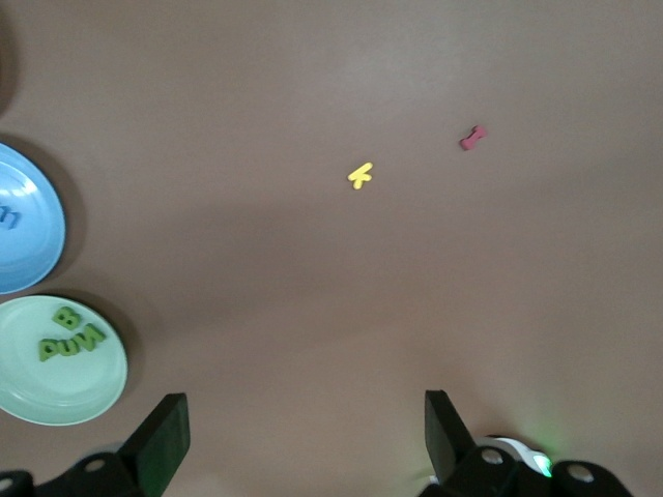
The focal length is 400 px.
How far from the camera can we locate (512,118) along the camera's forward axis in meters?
0.53

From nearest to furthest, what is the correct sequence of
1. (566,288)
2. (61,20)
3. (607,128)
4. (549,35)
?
(61,20) → (549,35) → (607,128) → (566,288)

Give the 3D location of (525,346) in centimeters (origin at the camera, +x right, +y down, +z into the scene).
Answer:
(30.1, 15.1, 62.5)

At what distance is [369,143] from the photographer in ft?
1.71

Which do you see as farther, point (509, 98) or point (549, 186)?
point (549, 186)

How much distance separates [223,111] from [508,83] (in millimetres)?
365

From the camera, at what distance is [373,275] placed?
0.57 meters

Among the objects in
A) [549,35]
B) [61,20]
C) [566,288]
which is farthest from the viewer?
[566,288]

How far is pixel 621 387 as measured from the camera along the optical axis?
26.11 inches

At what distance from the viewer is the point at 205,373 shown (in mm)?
590

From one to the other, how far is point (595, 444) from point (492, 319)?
32.9 cm

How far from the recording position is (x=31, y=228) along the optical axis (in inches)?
19.96

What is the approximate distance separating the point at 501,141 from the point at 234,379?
0.51 metres

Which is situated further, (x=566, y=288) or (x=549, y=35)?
(x=566, y=288)

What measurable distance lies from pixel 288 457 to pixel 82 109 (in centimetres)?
57.9

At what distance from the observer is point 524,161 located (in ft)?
1.78

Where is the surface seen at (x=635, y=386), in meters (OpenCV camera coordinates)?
(0.506, 0.229, 0.665)

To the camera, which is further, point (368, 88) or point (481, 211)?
point (481, 211)

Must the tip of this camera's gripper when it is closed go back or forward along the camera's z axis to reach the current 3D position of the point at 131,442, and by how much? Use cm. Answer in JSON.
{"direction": "back", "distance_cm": 4.9}

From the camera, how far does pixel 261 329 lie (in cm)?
57.9

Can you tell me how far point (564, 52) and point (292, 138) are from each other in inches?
14.37

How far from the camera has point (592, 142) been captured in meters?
0.54

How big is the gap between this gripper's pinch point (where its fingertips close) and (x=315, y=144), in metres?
0.40

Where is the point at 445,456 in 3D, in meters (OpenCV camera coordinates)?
(0.033, 0.061, 0.119)

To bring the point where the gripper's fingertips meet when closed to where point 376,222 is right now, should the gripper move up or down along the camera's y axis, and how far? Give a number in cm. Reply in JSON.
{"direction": "up", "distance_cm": 9.8}

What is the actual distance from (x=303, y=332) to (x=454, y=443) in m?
0.48

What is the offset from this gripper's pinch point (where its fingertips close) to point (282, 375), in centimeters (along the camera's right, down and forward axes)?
(-6.6, 12.8, 43.8)
